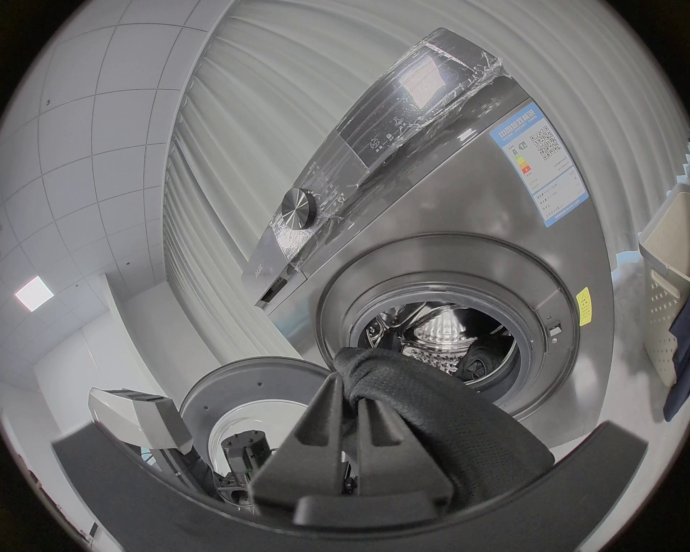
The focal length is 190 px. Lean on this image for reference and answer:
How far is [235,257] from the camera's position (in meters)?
1.253

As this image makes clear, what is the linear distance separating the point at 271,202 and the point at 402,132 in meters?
0.938

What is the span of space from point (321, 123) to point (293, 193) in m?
0.714

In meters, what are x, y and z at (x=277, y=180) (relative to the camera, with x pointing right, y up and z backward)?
(-0.345, 0.487, -0.859)

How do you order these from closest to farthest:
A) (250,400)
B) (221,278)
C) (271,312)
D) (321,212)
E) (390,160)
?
(390,160) < (321,212) < (250,400) < (271,312) < (221,278)

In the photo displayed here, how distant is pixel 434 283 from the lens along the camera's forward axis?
0.222 metres

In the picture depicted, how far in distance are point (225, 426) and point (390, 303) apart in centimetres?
39.8

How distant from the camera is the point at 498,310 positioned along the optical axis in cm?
18.7

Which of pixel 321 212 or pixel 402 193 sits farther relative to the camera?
pixel 321 212

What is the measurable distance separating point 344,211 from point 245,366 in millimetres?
335

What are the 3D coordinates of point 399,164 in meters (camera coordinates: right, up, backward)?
(0.055, 0.115, -0.172)

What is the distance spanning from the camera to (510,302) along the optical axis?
0.181 m

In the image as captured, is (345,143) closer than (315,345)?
Yes

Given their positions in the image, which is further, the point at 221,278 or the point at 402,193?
the point at 221,278

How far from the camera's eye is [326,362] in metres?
0.403

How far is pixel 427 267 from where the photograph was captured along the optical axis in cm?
21.9

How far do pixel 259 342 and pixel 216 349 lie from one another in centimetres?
188.9

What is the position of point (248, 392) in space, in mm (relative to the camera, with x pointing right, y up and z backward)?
(-189, -229, -302)

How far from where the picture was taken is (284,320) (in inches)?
15.97

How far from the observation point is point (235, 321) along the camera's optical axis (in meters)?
1.739

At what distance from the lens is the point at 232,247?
123.9cm

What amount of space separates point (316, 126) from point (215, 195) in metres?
0.944

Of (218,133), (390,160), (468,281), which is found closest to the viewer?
(390,160)
